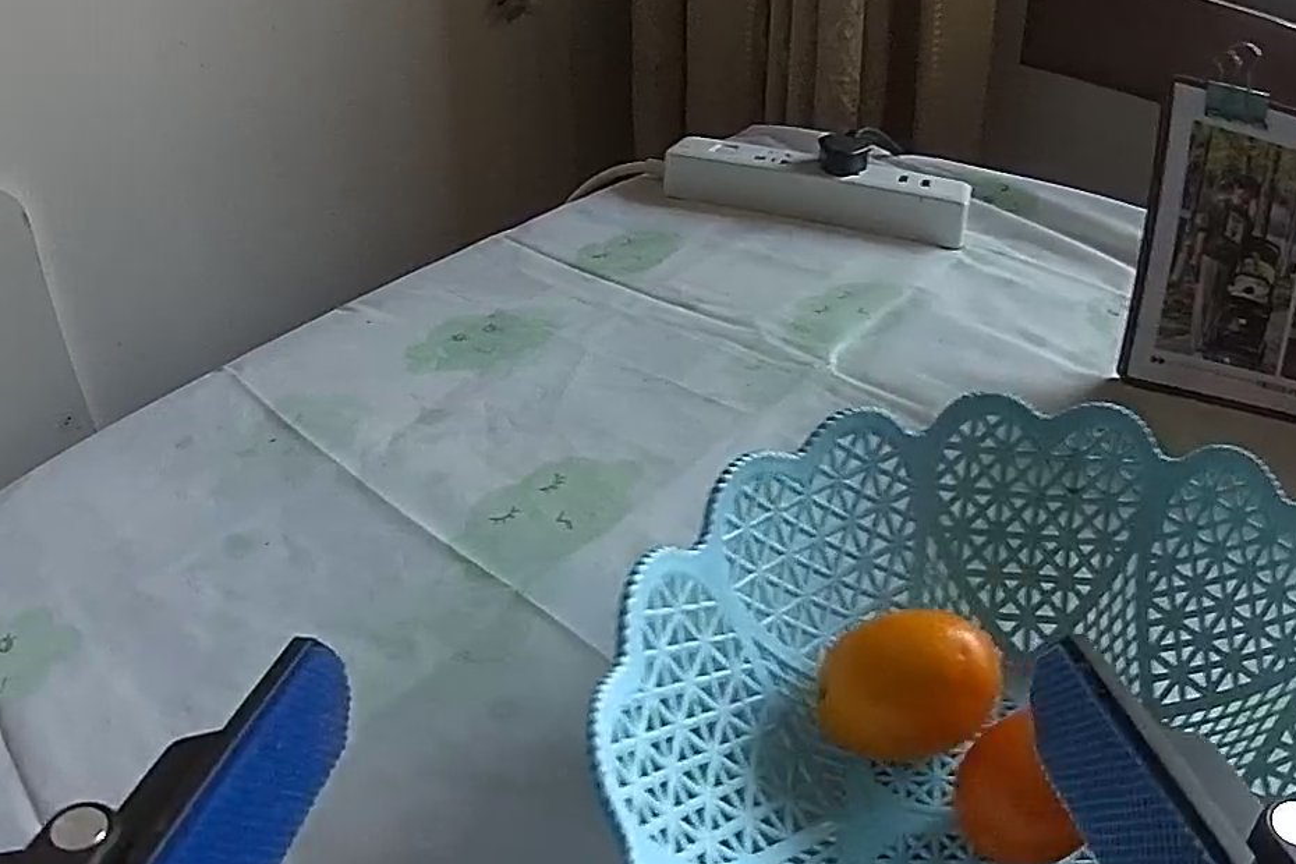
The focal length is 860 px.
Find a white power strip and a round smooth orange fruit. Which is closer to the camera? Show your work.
White power strip: at (749, 176), depth: about 50.3 cm
Round smooth orange fruit: at (912, 679), depth: about 18.4 cm
Depths: 18.4 < 50.3
Closer to the camera: round smooth orange fruit
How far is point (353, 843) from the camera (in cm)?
17.5
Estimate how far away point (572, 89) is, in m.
0.836
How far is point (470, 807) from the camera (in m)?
0.187
